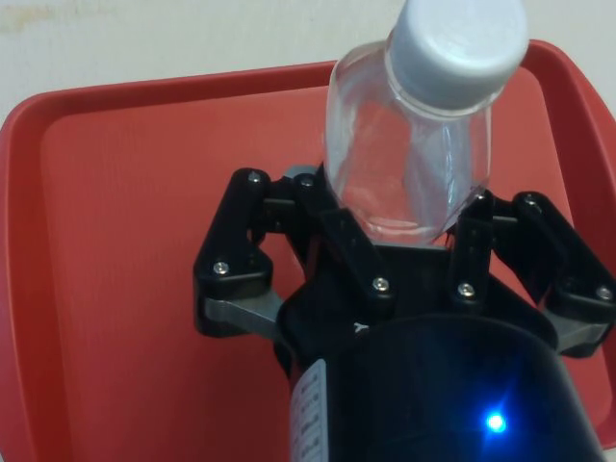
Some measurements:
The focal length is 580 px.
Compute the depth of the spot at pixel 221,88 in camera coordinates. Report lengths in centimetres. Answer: About 36 centimetres
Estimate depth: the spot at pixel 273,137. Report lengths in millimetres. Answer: About 365 millimetres
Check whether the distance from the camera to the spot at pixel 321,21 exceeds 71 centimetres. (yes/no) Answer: No
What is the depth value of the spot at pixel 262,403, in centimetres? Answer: About 34 centimetres
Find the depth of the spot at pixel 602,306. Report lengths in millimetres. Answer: About 155 millimetres
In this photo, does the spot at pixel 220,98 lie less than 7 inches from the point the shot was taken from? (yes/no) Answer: No
